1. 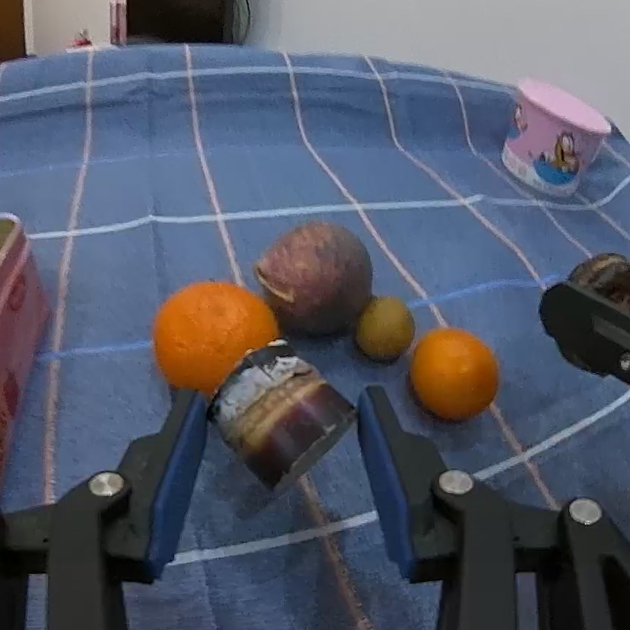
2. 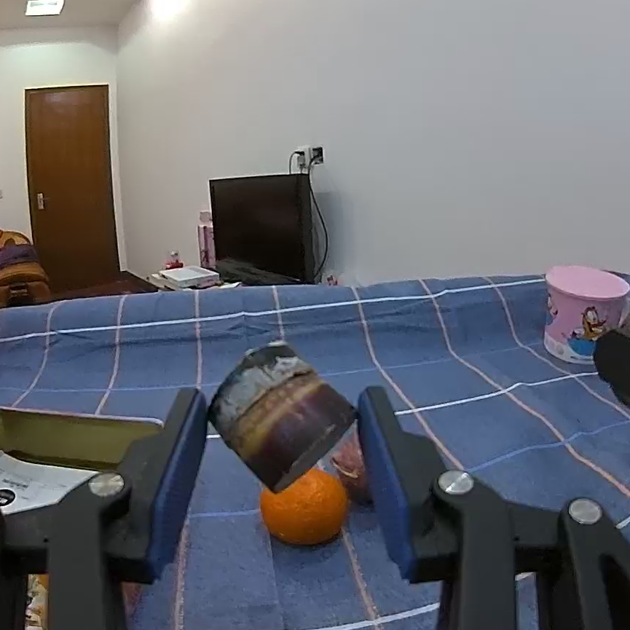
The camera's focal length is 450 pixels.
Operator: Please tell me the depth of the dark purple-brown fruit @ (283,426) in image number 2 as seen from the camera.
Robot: Around 10.7 cm
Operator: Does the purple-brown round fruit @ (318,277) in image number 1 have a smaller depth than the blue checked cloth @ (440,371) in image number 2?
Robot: Yes
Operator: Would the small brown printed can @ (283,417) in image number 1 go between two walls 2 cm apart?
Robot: No
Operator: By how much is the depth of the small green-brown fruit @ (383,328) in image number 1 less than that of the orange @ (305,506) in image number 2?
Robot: 2.8 cm
